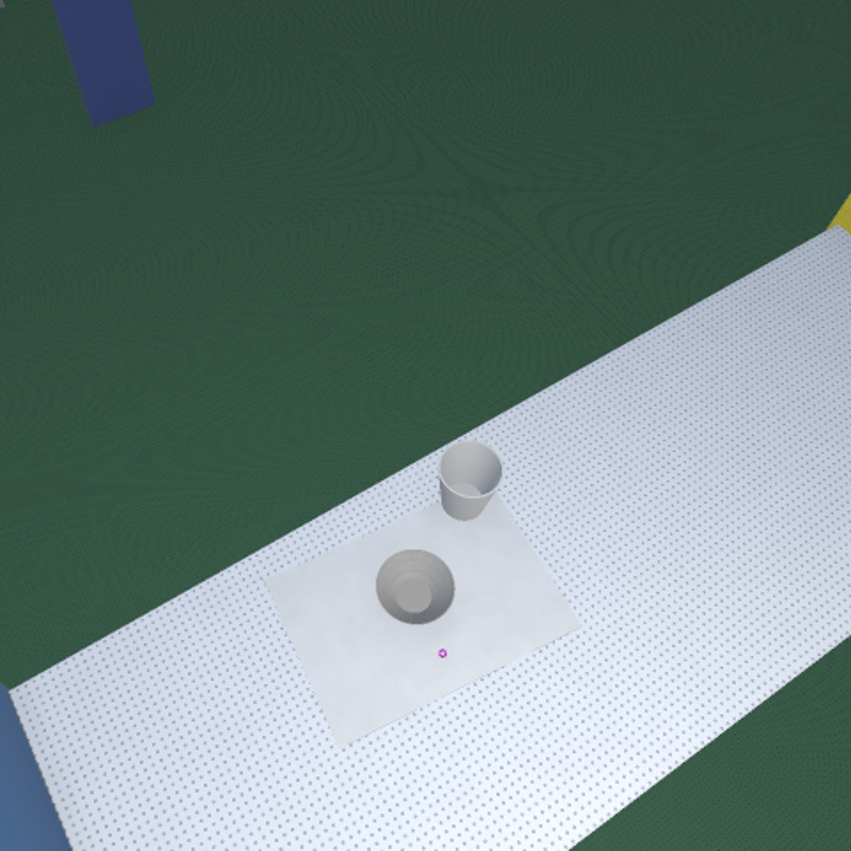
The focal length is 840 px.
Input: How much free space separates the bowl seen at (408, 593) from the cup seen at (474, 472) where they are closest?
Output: 2.9 in
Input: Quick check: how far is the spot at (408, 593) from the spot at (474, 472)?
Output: 7.7 in
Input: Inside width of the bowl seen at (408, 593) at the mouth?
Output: 4.0 in
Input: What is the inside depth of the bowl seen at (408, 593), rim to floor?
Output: 1.4 in
